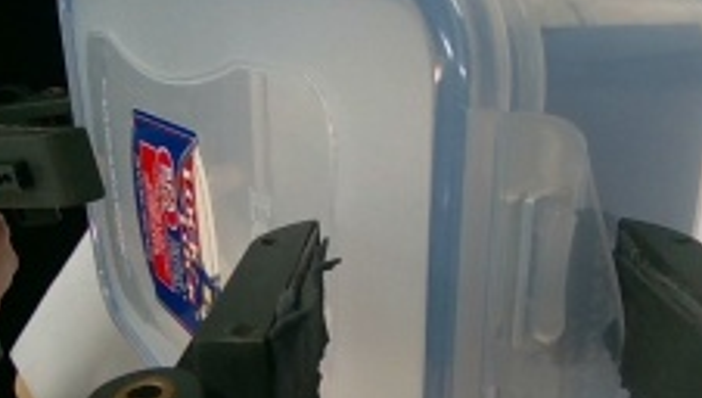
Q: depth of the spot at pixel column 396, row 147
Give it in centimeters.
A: About 9cm from the camera.
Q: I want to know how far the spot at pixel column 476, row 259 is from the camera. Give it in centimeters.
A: Looks like 8cm.
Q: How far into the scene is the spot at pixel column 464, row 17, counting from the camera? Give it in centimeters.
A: Approximately 7cm.
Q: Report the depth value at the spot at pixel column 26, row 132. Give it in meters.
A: Looks like 0.21m.
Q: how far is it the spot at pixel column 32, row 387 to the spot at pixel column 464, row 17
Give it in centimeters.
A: About 47cm, straight-line.
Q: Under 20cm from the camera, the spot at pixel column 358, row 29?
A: Yep
